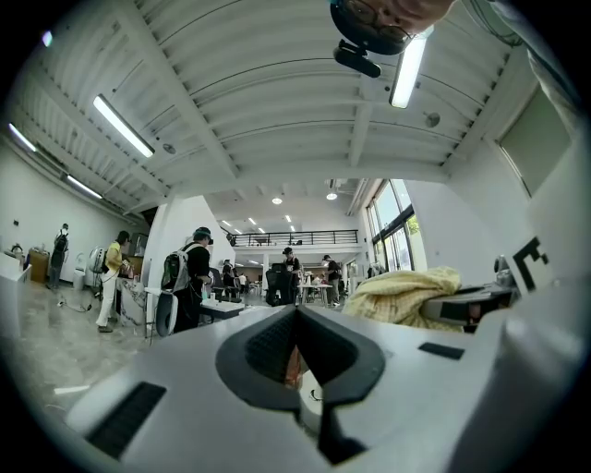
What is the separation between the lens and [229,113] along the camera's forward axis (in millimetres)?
1299

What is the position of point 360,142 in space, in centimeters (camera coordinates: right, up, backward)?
(85.8, 120.0, -150.8)

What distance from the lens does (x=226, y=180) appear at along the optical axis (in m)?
2.267

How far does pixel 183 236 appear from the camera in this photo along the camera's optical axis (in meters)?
3.322

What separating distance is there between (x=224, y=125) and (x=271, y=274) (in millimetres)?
2587

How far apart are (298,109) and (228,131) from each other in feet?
3.232

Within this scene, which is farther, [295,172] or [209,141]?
[295,172]

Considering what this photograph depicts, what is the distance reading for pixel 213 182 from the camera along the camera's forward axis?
2312mm

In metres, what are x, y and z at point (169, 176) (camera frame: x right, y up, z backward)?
(-2.623, 1.230, -2.216)

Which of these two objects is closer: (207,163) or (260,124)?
(260,124)

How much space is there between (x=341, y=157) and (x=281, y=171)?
3.263 feet

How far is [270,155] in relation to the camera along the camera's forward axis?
2.010m

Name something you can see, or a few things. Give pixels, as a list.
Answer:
- cloth (406, 297)

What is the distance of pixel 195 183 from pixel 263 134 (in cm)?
179.8

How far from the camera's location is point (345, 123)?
1442mm

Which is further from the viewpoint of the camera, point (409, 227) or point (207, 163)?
point (409, 227)

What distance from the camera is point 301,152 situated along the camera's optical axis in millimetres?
1962

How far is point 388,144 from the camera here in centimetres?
164.4
